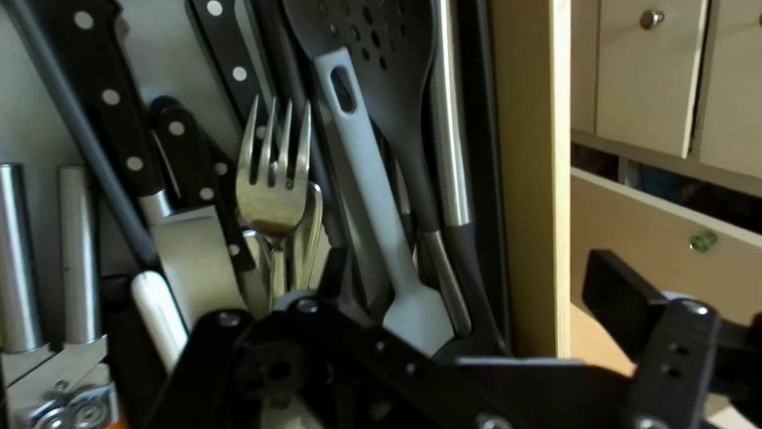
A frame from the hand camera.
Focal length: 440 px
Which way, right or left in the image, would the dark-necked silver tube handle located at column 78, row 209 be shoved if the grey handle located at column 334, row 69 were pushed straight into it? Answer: left
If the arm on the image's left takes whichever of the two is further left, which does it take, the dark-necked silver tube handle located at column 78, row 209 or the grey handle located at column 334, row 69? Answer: the dark-necked silver tube handle
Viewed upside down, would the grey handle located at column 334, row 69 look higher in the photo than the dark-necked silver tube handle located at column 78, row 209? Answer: no
